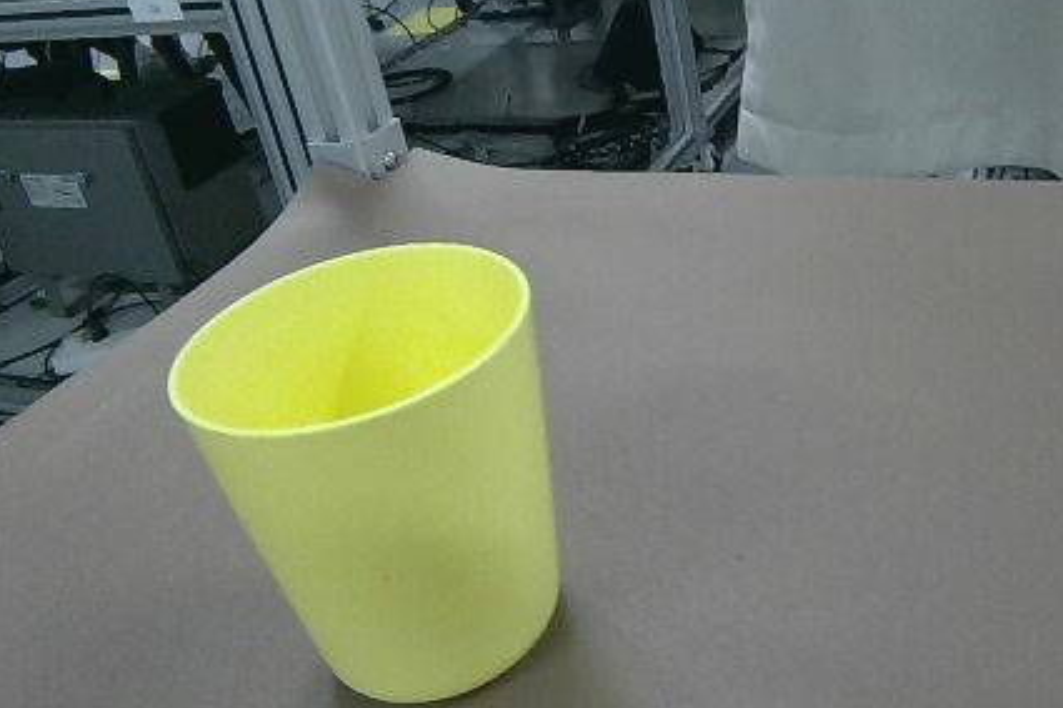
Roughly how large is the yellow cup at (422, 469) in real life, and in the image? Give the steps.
Physical size ≈ 11.0 cm
Opposite edges: (308, 269), (527, 651)
Size in pixels = √((527 − 308)² + (651 − 269)²) = 440 px
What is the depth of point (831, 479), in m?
0.321
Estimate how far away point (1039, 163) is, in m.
0.606
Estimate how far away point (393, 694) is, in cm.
27.3
